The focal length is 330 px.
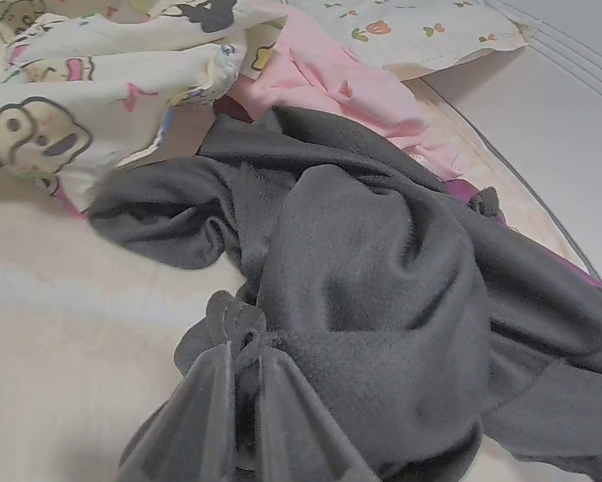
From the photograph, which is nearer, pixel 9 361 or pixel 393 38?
pixel 9 361

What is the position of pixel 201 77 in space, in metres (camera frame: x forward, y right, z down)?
(0.131, -0.043, -0.072)

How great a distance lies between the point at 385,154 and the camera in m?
0.17

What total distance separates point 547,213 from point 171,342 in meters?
0.67

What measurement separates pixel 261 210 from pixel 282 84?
101 millimetres

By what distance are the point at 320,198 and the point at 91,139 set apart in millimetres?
93

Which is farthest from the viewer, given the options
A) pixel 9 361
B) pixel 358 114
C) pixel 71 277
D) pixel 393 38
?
pixel 393 38

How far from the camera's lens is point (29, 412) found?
8.4 cm

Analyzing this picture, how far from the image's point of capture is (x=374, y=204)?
131 mm

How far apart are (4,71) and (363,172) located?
18.8 centimetres

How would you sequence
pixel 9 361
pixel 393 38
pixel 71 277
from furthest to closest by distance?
pixel 393 38
pixel 71 277
pixel 9 361

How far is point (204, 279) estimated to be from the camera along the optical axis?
156 millimetres

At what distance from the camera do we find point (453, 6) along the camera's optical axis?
58.8 centimetres

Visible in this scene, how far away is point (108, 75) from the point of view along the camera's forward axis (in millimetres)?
109

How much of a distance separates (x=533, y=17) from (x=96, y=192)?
86.7cm

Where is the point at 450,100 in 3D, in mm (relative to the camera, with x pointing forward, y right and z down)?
(748, 374, -326)

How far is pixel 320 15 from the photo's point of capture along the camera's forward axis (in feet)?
2.21

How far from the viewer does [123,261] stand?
13.7cm

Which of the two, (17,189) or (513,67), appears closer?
(17,189)

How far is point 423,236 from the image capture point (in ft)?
0.41

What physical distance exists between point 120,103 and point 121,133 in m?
0.02

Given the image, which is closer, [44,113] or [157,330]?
[44,113]

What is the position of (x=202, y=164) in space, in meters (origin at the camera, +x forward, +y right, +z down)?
(0.149, -0.046, -0.036)
